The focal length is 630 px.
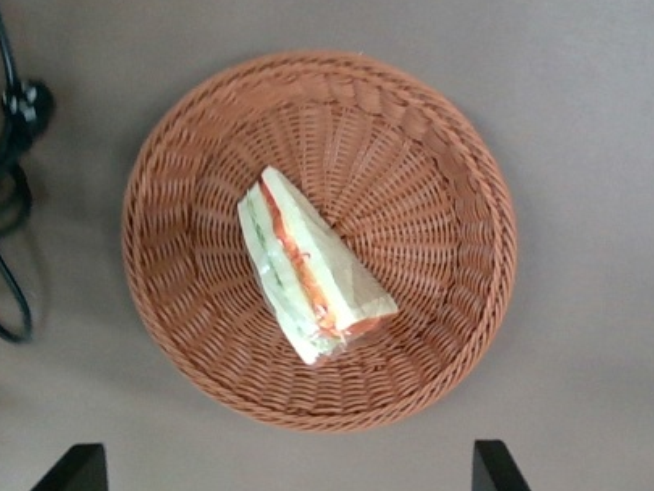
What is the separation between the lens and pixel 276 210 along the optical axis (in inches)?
17.91

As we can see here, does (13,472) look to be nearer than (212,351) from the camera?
No

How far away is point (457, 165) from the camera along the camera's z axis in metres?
0.450

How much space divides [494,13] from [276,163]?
0.650 ft

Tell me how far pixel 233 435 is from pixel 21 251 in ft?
0.808

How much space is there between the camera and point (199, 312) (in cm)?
52.4

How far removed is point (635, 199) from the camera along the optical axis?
1.560 ft

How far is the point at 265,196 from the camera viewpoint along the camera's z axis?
1.537 feet

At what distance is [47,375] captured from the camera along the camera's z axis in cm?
59.1

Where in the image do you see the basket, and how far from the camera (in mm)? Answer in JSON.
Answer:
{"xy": [197, 141], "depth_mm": 476}

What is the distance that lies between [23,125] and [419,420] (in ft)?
1.335

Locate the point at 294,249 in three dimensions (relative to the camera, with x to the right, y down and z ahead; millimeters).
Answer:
(-21, 3, 433)

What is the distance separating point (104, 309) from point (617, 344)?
0.443m

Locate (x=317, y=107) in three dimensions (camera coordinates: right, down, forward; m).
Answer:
(-0.007, -0.105, 0.477)

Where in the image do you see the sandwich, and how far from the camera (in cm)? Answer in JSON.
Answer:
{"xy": [314, 268], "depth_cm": 42.0}

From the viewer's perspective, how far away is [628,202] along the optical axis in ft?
1.563

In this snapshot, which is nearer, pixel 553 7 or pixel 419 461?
pixel 553 7

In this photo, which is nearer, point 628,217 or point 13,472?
point 628,217

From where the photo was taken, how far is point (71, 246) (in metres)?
0.550
